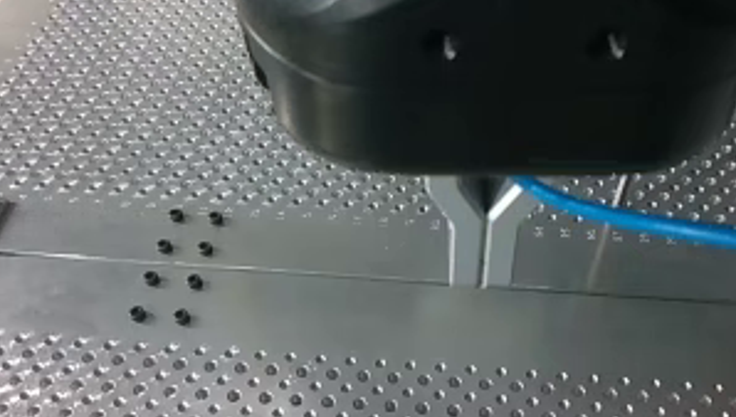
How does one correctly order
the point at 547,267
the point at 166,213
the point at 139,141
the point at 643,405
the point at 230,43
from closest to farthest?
the point at 643,405, the point at 547,267, the point at 166,213, the point at 139,141, the point at 230,43

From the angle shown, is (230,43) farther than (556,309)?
Yes

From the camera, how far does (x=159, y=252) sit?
565 millimetres

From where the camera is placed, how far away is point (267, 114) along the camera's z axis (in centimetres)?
67.0

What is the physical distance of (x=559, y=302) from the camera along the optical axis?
522 millimetres

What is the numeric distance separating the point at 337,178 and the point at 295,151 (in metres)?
0.048

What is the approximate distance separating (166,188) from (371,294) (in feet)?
0.637

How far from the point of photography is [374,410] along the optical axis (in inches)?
18.58

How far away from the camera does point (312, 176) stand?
0.613 meters

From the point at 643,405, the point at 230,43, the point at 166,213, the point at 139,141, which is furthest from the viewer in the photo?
the point at 230,43

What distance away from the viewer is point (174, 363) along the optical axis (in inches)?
19.77

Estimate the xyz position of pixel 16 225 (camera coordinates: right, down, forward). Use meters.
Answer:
(-0.262, 0.013, 0.587)

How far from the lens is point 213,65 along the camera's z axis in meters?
0.714

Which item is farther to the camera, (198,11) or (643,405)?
(198,11)

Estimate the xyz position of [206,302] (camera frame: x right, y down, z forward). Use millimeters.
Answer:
(-112, 66, 534)

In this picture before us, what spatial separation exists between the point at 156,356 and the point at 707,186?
0.438 metres

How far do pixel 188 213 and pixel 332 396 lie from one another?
0.196m

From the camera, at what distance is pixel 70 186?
614 millimetres

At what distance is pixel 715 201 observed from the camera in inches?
22.87

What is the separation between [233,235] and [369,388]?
0.167 meters

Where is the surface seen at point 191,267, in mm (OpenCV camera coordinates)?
(-127, 43, 554)

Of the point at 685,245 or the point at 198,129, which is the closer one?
the point at 685,245

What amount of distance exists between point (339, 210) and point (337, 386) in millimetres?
152
